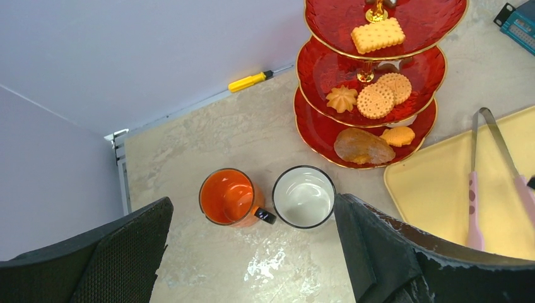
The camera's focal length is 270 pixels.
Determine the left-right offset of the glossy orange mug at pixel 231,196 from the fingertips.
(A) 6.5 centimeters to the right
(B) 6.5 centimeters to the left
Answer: (B)
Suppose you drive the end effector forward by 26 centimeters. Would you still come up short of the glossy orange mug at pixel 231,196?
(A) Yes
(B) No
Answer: (B)
